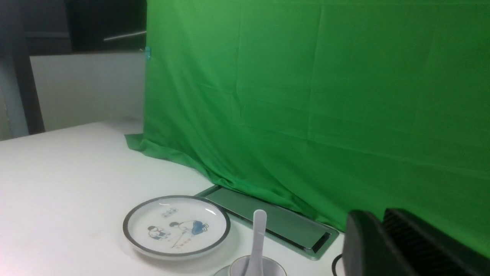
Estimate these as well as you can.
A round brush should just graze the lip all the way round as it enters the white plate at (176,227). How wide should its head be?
7 in.

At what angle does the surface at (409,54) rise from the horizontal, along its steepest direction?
89°.

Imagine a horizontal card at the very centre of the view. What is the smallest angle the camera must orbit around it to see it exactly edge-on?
20°.

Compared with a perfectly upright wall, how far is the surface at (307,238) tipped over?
90°.

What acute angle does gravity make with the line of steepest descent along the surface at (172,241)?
89°.

